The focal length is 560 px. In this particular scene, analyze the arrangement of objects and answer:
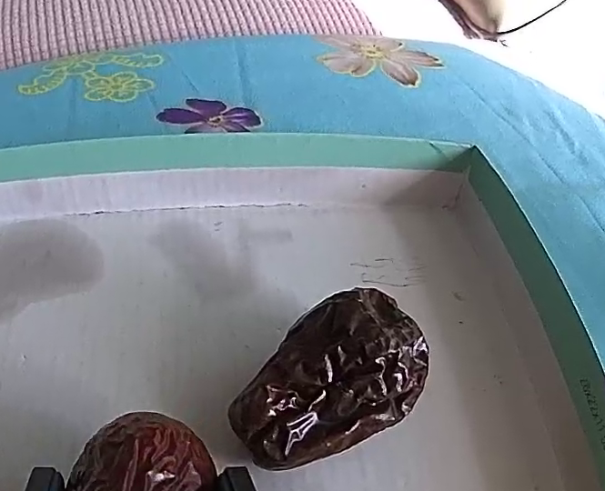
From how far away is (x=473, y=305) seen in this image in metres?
0.192

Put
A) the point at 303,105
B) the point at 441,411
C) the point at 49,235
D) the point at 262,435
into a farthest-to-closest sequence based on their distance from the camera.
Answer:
the point at 303,105 > the point at 49,235 > the point at 441,411 > the point at 262,435

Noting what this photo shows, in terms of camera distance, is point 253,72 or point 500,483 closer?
point 500,483

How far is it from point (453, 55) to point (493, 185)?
0.197 metres

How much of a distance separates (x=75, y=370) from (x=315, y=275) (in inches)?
3.38

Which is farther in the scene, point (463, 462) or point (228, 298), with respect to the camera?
point (228, 298)

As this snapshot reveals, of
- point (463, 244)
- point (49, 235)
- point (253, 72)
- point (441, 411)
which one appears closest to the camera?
point (441, 411)

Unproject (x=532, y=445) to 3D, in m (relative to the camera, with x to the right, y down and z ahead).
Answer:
(0.075, 0.056, 0.155)

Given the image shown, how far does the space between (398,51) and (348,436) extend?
0.939 ft

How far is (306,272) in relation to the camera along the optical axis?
192mm

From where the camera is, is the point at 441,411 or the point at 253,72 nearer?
the point at 441,411

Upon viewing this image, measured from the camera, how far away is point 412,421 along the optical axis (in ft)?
0.511

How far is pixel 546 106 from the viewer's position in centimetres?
32.7

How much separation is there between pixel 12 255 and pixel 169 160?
67 mm

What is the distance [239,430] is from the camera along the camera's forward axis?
0.133 meters

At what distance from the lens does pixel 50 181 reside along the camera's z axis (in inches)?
7.53

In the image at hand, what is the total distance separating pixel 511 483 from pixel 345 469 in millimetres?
52

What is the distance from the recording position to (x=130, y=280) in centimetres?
17.9

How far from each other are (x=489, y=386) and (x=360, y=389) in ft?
0.193

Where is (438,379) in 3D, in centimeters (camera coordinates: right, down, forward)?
(4.4, 3.9, 16.8)

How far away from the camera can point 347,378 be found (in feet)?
0.439

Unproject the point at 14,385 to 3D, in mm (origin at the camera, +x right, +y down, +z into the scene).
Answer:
(-84, 40, 143)

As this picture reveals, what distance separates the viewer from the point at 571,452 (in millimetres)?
149
